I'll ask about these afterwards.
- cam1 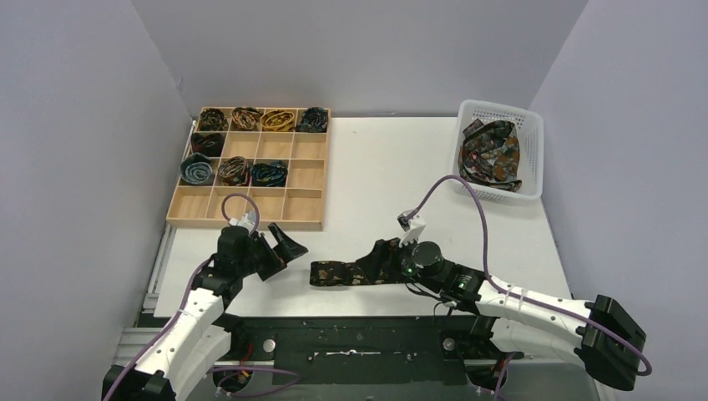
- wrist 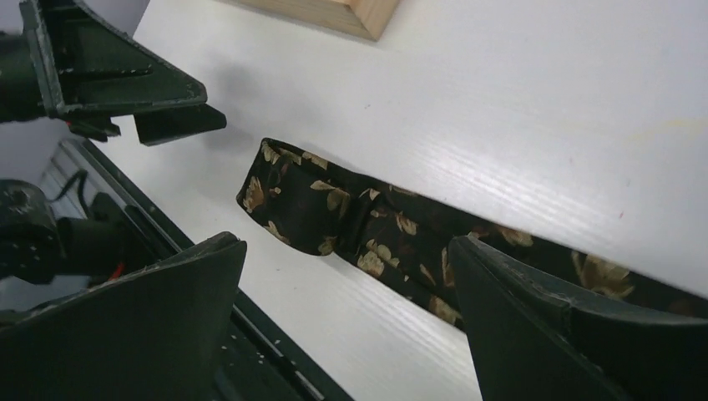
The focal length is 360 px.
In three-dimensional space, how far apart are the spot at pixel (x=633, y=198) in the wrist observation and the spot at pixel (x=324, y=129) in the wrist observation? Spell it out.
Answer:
Twenty-two centimetres
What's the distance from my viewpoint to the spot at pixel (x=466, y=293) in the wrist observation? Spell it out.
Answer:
Thirteen centimetres
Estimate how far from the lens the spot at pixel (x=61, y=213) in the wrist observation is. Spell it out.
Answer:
Fifty-three centimetres
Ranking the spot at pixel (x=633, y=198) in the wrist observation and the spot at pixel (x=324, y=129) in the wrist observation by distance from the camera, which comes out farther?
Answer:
The spot at pixel (x=324, y=129) in the wrist observation
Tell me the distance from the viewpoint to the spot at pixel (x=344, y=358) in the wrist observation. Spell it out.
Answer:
Twenty-six centimetres
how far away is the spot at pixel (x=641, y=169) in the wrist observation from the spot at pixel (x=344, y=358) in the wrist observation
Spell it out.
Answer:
Twenty-two centimetres
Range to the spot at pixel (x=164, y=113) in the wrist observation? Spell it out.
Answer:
Thirty-two centimetres
